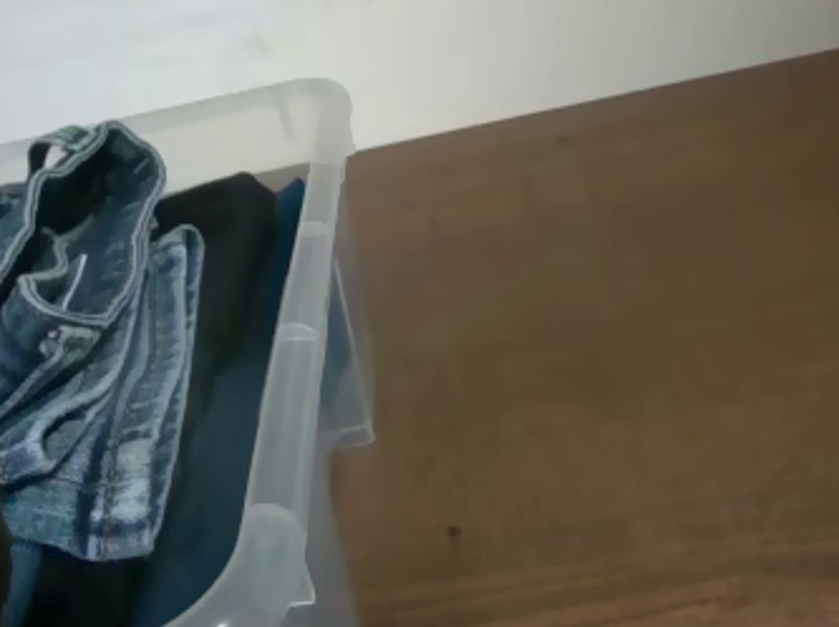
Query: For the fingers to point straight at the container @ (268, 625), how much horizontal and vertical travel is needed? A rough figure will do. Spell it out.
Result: Left: two centimetres, down: six centimetres
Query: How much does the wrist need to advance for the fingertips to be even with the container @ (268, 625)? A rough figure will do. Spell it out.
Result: Three centimetres
